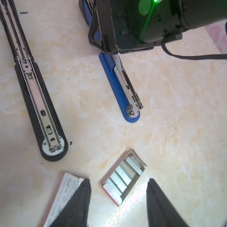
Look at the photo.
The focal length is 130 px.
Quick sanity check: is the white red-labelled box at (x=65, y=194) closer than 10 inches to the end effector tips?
yes

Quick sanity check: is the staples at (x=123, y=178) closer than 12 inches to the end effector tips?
yes

